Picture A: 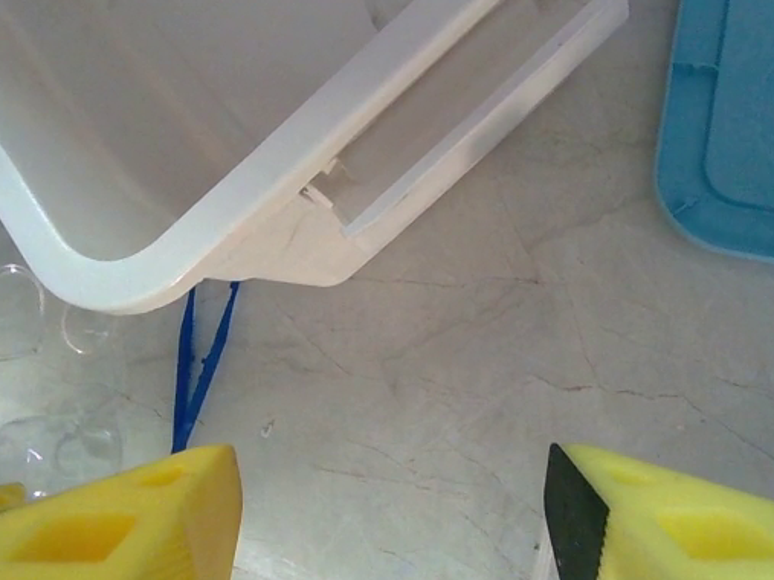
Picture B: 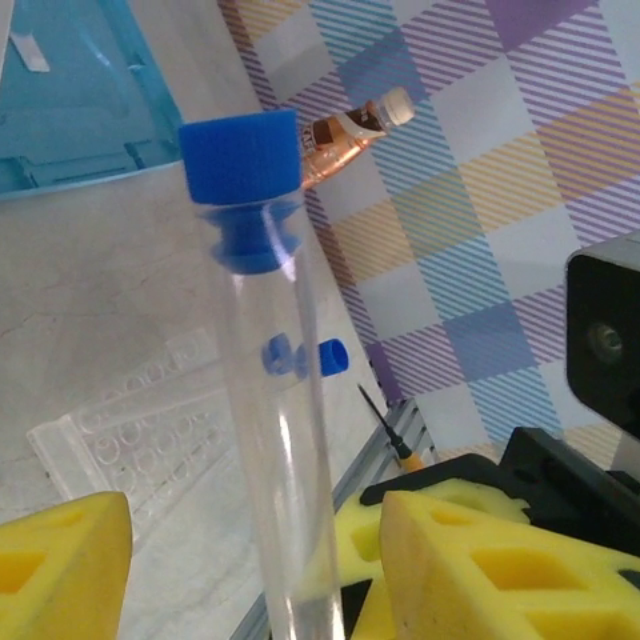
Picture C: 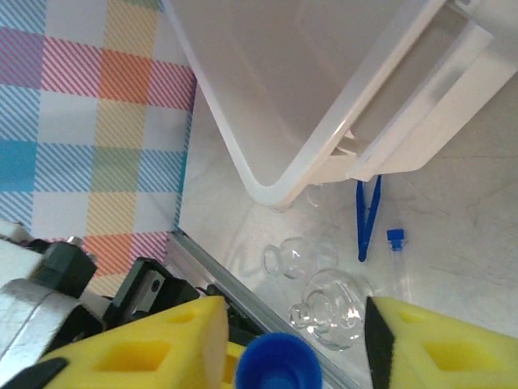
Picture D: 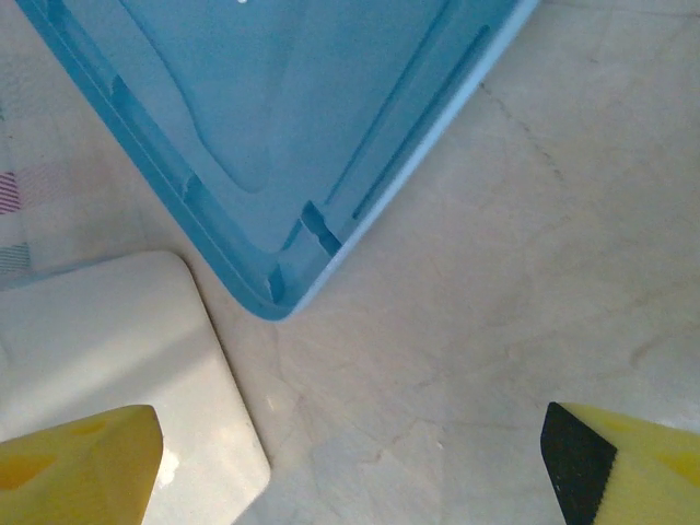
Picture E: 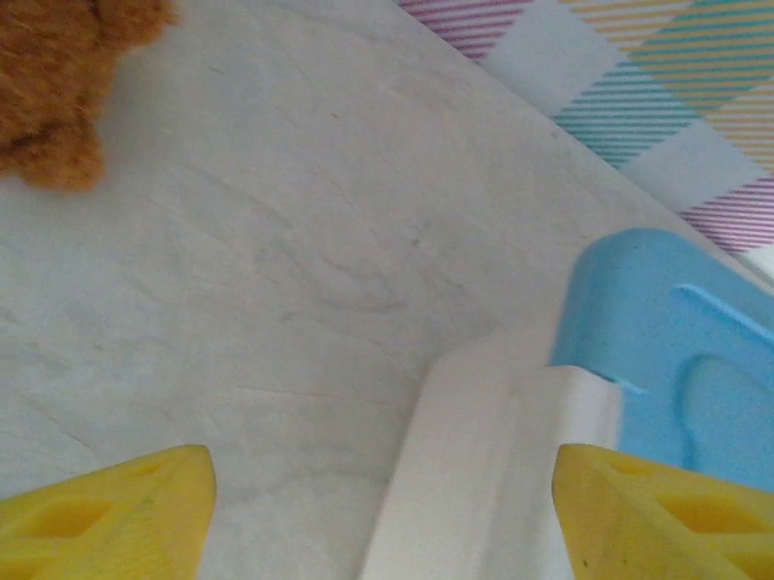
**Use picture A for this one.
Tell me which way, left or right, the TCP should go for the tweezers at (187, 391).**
left

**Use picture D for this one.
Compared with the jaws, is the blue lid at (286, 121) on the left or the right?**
left

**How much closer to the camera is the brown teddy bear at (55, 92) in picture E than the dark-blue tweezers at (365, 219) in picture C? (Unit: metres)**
0.184

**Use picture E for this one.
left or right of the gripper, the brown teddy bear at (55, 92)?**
left

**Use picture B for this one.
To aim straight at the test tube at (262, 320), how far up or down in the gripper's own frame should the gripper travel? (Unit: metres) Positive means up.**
+0.042

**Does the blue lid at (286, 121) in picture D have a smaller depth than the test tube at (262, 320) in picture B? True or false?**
false

